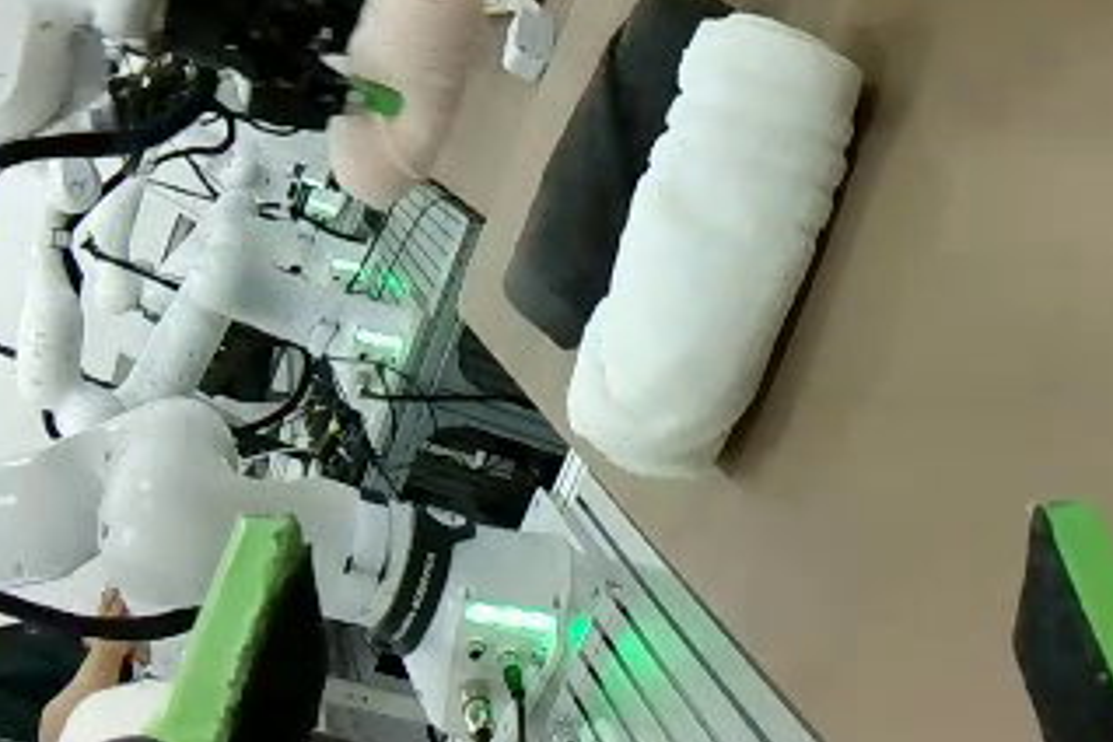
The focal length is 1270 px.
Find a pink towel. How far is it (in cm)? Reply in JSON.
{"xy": [414, 43], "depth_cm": 79.8}
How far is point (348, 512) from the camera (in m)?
0.98
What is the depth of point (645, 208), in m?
0.57
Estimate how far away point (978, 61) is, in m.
0.52
